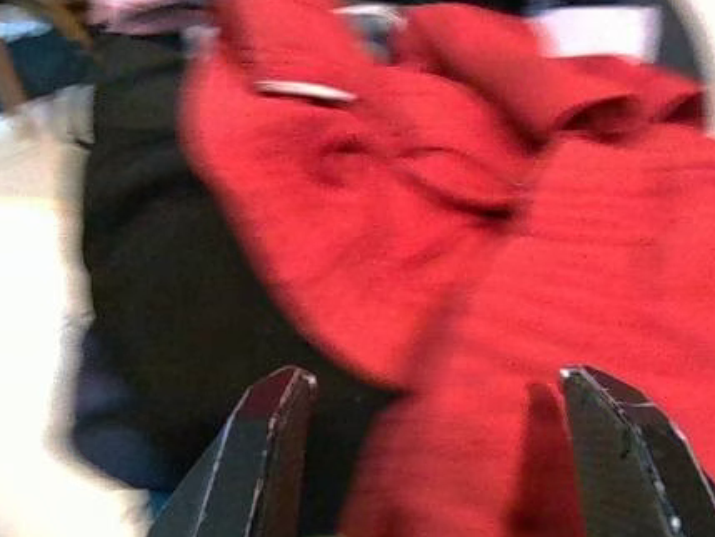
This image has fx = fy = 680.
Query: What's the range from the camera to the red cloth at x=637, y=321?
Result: About 12.4 centimetres
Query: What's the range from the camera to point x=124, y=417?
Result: About 18.3 centimetres
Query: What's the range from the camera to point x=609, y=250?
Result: About 14.7 centimetres
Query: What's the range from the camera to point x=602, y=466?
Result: About 8.8 centimetres
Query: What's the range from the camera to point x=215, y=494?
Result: About 7.5 centimetres
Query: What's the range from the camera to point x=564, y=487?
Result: About 10.0 centimetres
